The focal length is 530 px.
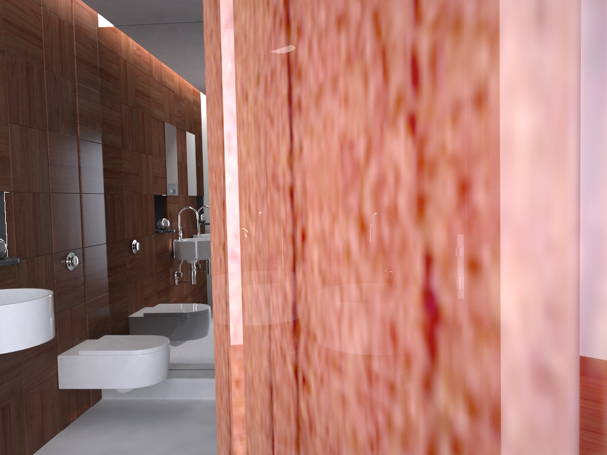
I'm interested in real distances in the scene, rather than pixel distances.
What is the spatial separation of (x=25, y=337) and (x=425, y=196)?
1987mm

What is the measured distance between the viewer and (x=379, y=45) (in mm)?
232

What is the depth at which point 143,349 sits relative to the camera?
9.09 ft

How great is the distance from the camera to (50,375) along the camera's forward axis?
2.71 m

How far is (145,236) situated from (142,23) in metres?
1.33

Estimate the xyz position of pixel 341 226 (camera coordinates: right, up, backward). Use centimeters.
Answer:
(2, 0, -28)

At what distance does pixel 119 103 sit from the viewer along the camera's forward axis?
3.31 m

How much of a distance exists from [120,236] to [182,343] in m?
0.79

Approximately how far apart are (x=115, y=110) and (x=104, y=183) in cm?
47

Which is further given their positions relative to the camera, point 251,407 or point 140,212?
point 140,212

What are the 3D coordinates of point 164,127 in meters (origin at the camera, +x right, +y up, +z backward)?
(-0.87, 0.63, -3.30)

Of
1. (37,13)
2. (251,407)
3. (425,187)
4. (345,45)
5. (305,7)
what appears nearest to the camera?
(425,187)

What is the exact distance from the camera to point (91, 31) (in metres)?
3.22

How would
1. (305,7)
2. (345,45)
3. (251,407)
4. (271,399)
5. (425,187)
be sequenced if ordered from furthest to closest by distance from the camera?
(251,407) → (271,399) → (305,7) → (345,45) → (425,187)

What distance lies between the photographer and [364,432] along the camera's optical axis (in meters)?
0.26

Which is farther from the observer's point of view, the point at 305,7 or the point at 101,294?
the point at 101,294

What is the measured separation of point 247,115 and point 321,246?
18 centimetres

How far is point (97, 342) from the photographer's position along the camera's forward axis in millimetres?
2937

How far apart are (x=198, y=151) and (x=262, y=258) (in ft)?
9.80

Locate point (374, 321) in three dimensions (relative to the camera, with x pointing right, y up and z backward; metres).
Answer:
(0.03, -0.04, -0.25)

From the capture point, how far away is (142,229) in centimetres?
335

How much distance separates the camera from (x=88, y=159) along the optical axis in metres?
3.14

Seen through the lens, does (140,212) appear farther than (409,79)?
Yes
